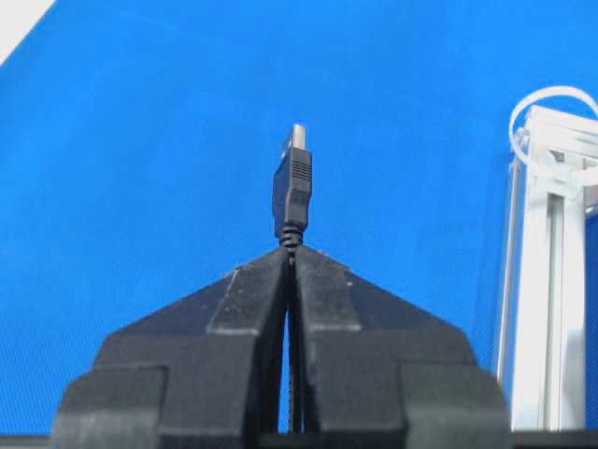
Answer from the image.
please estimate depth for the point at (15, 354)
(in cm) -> 25.6
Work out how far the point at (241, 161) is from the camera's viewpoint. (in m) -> 0.326
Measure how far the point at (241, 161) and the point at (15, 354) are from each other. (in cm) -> 14.5
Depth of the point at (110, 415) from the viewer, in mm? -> 73
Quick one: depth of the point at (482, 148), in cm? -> 34.6
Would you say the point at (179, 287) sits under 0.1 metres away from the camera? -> Nope.
